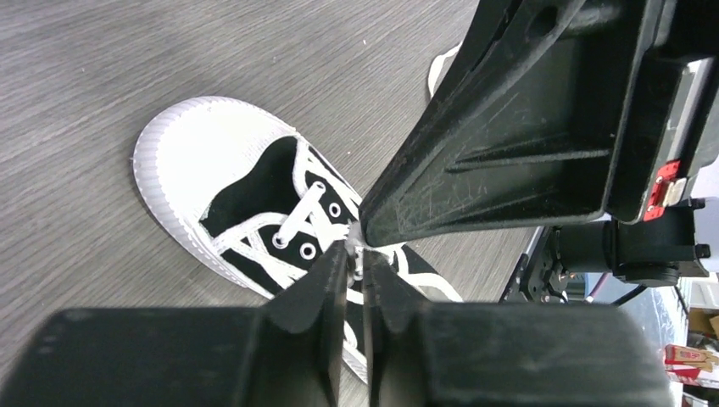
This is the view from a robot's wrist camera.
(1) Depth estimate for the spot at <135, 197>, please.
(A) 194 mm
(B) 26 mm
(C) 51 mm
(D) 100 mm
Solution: (A) 194 mm
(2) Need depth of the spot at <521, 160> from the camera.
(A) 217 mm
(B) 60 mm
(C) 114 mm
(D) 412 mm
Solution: (C) 114 mm
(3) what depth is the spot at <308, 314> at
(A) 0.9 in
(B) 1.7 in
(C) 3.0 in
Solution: (C) 3.0 in
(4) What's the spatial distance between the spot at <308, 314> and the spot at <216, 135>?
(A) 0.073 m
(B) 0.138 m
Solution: (B) 0.138 m
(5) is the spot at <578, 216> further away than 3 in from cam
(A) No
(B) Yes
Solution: (B) Yes
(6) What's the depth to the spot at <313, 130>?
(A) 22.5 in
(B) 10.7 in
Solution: (B) 10.7 in
